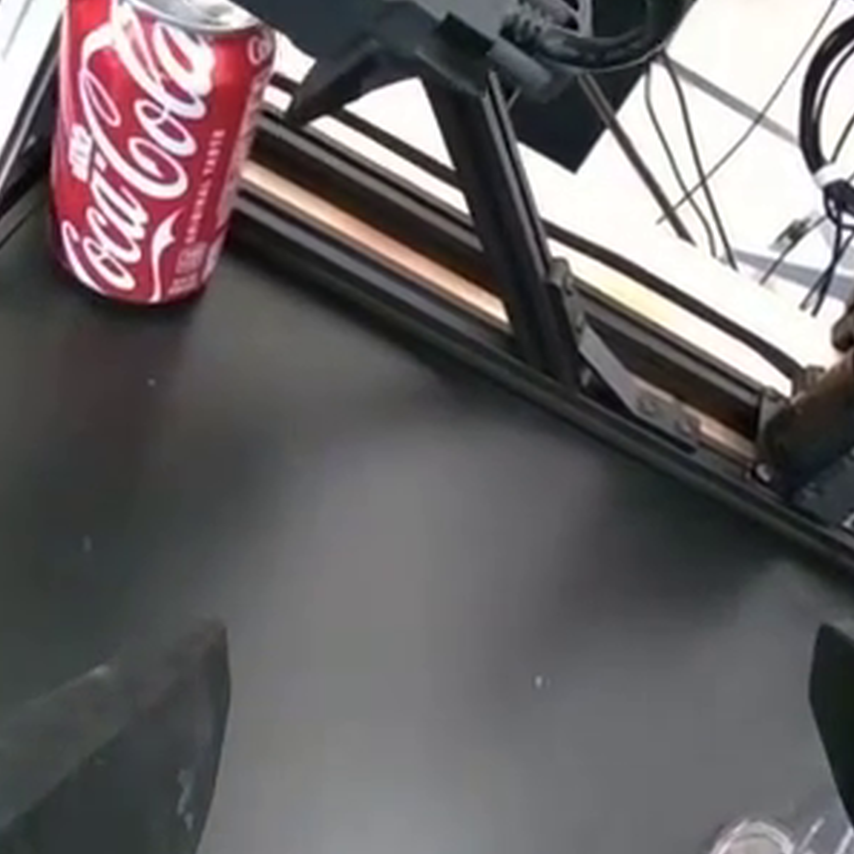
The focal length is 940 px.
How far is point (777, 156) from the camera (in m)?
2.390
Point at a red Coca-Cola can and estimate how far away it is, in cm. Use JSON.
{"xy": [165, 50], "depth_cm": 27.8}
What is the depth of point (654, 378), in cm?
46.4
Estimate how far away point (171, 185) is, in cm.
31.8
